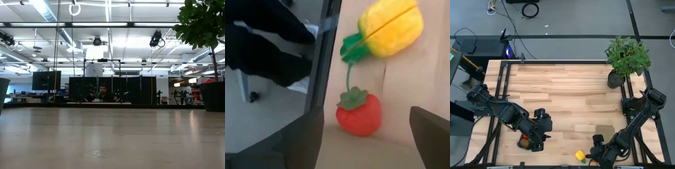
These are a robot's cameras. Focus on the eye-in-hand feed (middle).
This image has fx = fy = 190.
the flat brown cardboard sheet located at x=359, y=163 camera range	17cm
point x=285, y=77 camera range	79cm
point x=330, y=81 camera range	20cm
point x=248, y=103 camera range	116cm
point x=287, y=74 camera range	78cm
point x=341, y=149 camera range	18cm
